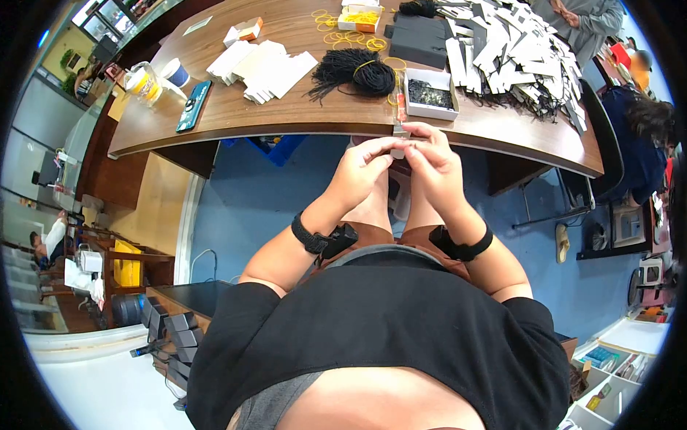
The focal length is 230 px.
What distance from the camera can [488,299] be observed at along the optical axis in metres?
0.212

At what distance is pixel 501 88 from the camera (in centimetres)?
33.0

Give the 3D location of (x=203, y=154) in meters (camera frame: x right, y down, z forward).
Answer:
(-0.836, -0.354, 1.122)

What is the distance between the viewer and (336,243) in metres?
0.363

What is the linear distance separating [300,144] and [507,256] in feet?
3.528

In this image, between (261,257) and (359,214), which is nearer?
(261,257)

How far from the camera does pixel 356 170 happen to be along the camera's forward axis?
0.281 metres

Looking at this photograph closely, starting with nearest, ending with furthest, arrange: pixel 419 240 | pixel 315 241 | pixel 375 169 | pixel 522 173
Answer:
pixel 375 169 < pixel 315 241 < pixel 419 240 < pixel 522 173

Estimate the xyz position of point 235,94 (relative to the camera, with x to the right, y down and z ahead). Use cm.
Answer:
(-26.0, -28.7, 43.9)

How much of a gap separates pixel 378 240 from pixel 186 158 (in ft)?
4.090

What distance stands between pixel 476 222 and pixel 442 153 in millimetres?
112

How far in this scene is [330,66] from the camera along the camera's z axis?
38.5cm

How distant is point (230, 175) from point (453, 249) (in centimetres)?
124.5

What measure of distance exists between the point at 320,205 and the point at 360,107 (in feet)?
0.717

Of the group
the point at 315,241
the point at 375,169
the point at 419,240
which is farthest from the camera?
the point at 419,240

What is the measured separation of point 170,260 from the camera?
3.706ft

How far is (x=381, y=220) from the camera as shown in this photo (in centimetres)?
53.8

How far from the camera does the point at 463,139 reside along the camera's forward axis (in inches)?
14.82

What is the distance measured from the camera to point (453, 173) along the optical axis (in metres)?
0.263

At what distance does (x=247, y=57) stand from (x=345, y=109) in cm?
30.9

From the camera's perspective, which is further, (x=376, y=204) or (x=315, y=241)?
(x=376, y=204)

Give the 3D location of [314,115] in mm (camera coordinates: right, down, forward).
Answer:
(-56, -189, 400)

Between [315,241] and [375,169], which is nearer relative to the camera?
[375,169]
